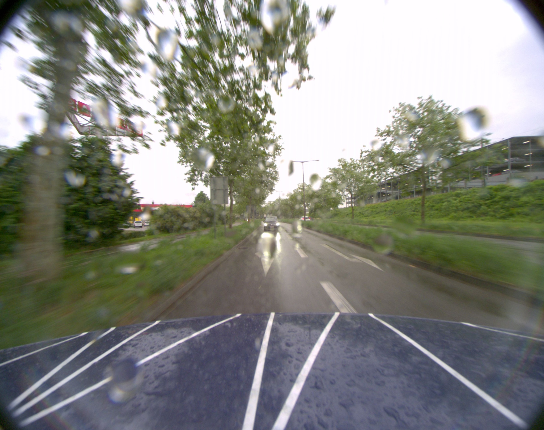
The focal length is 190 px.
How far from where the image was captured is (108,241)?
1227 cm

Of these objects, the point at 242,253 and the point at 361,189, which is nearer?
the point at 242,253

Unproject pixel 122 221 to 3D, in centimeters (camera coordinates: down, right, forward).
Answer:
(25, -924, 1170)

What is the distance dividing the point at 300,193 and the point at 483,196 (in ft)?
137

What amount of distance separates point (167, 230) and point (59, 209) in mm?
10284

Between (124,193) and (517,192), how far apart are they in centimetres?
4326

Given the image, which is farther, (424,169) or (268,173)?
(268,173)

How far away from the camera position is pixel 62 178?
9638mm

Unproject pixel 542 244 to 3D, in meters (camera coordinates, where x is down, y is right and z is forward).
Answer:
(1.21, 12.16, 8.62)

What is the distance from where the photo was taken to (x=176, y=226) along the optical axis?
20150 millimetres

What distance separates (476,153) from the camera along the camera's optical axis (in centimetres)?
1587

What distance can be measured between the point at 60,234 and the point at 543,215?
3920cm

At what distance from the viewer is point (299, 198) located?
61.1m

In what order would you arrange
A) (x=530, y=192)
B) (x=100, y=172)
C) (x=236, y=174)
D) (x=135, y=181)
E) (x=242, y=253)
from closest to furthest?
(x=242, y=253)
(x=100, y=172)
(x=135, y=181)
(x=236, y=174)
(x=530, y=192)

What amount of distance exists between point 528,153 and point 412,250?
8666 cm

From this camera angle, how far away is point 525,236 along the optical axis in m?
9.75

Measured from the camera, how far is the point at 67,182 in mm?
9710

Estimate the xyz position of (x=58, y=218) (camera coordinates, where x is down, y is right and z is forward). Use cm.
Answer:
(8, -1085, 964)

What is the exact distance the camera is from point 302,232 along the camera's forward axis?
19344 mm

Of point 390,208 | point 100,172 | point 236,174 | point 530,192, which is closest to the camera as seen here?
point 100,172

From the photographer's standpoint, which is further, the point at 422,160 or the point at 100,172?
the point at 422,160

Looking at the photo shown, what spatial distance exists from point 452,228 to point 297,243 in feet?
37.5

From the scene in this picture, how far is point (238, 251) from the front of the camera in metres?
9.68
